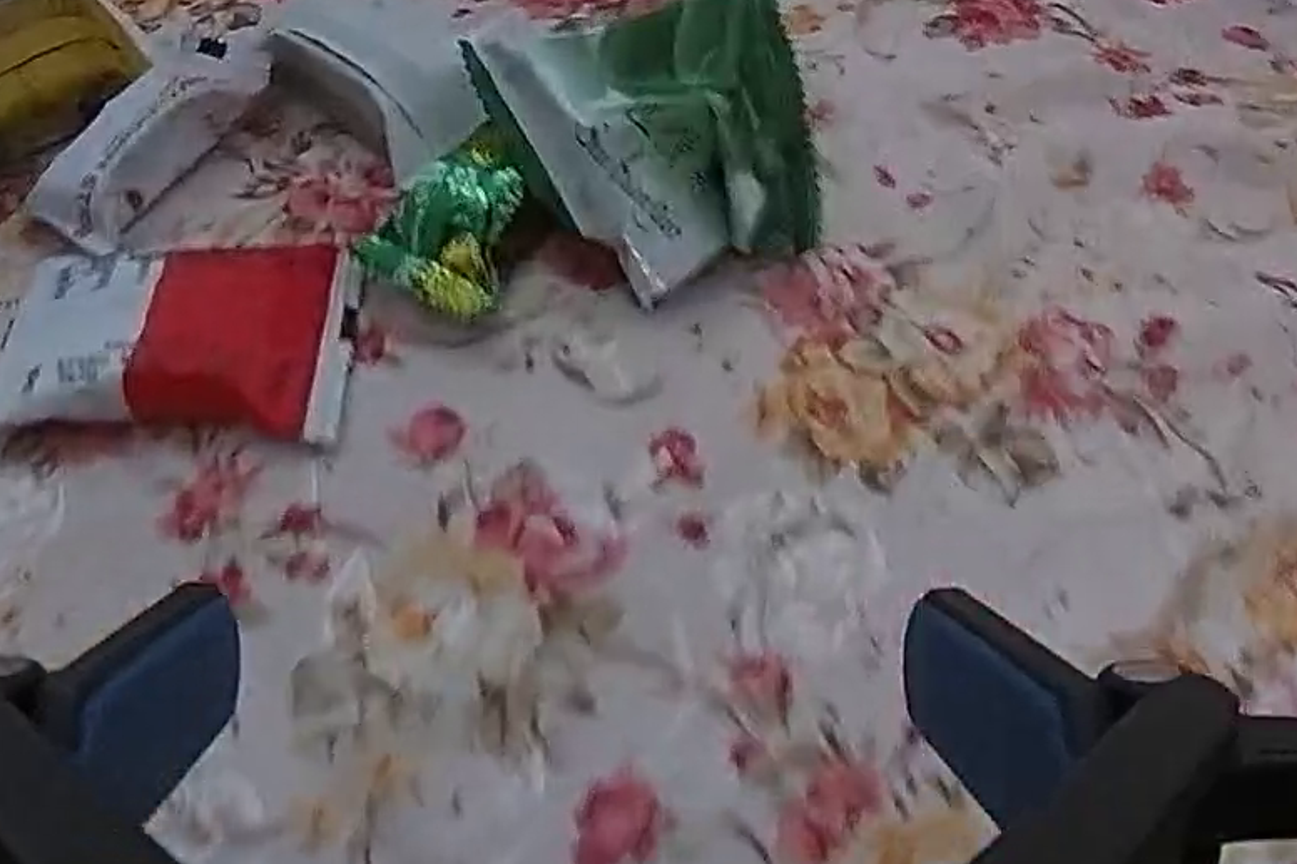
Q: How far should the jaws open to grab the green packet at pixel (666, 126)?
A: 2.2 inches
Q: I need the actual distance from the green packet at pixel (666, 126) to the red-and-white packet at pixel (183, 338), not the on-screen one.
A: 4.0 inches
